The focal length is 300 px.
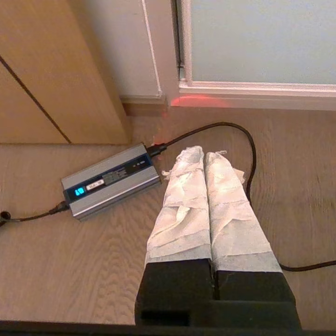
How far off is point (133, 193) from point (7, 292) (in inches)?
14.92

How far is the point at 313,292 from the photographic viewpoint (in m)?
0.665

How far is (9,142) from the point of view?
32.94 inches

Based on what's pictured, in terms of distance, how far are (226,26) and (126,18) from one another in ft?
0.671

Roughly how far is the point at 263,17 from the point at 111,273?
2.121ft

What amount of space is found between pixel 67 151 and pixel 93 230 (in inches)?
9.33

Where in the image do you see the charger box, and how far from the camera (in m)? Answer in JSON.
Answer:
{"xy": [111, 179], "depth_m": 0.751}

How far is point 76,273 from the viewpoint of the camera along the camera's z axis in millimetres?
723

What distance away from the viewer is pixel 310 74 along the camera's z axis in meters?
0.748

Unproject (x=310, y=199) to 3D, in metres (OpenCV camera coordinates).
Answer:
(0.351, 0.078, 0.747)

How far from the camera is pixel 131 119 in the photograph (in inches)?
34.48

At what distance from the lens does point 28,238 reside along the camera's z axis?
0.765m

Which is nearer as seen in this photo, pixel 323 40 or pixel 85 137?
pixel 323 40

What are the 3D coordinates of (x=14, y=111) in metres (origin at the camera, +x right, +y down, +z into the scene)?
(-0.346, -0.127, 0.686)

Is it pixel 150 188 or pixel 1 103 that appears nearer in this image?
pixel 1 103

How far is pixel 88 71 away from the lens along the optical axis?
555 mm

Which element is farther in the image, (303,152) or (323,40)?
(303,152)

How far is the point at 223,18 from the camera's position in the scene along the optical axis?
614mm
